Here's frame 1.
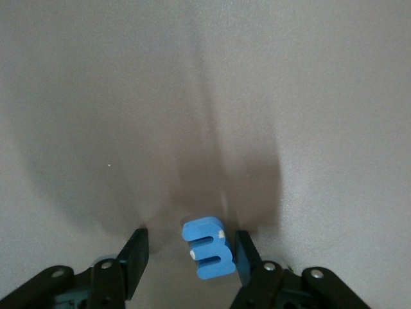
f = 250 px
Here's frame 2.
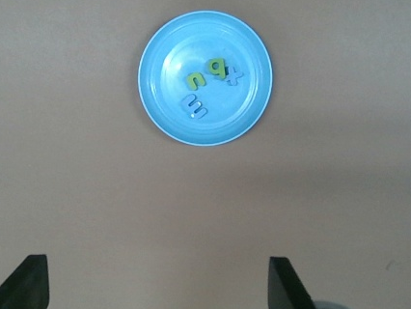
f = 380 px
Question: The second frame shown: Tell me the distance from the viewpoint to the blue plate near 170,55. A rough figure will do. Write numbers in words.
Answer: Fifty-six centimetres.

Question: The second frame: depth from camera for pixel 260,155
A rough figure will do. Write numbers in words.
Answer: Sixty-one centimetres.

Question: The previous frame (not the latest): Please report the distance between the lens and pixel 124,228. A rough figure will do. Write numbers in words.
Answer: Fifteen centimetres.

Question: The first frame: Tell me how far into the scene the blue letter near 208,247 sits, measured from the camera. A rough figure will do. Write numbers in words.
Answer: Fourteen centimetres.

